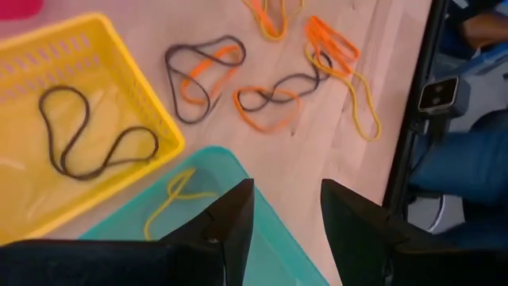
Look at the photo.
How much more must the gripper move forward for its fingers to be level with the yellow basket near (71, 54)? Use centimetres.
I'd say 10.2 centimetres.
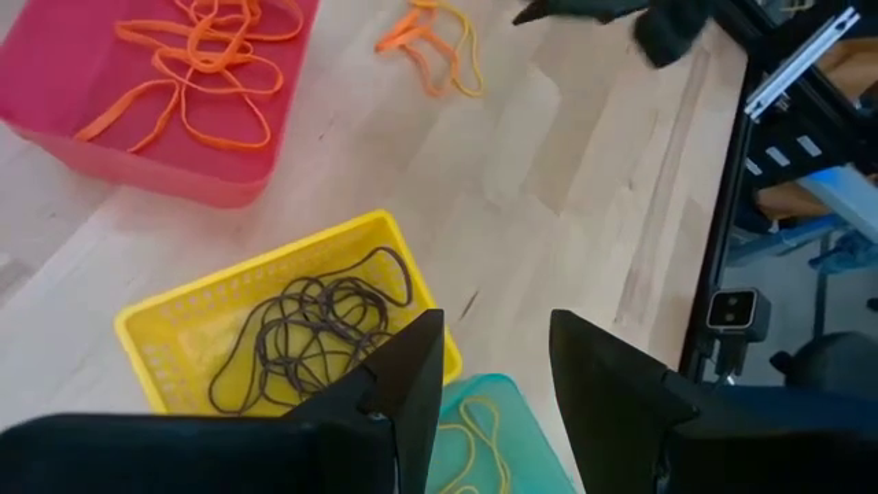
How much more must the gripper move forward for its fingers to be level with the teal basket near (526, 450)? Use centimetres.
I'd say 14.3 centimetres.
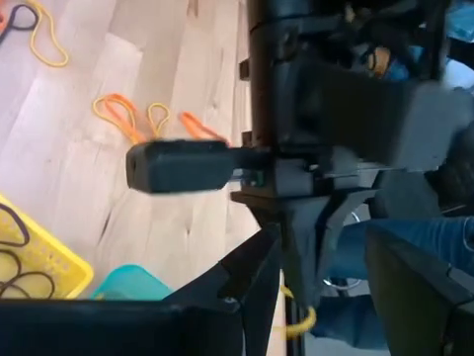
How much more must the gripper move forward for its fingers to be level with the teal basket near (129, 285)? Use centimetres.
I'd say 13.7 centimetres.
